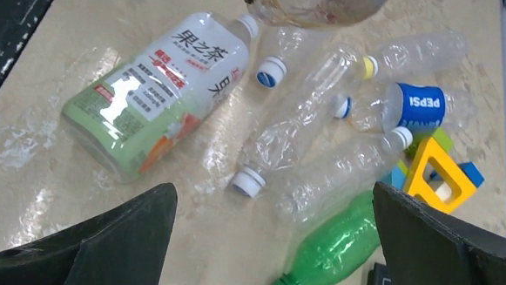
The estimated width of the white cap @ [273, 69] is 2.9 cm.
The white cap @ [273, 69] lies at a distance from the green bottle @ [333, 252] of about 21.3 cm.
